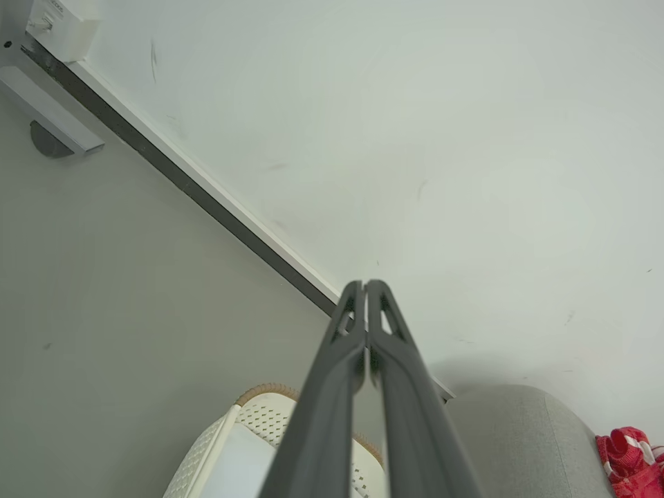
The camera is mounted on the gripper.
Q: From the camera's point of view, is pixel (95, 24) more than 38 cm away? Write 1 for yes and 0 for no.
A: 1
Q: At what distance from the camera does pixel (139, 377) appear (centimeters)? A rough figure will do.
A: 47 cm
Q: Of pixel (370, 57) and pixel (570, 348), which sits deeper in the scene?
A: pixel (570, 348)
Q: Along the camera's depth axis, how much farther is pixel (346, 171) than pixel (541, 25) (centimeters)? A rough figure will do.
A: 18 cm
Q: What distance is pixel (609, 161) from the camera at (centimeters)? A rough figure will do.
A: 50 cm
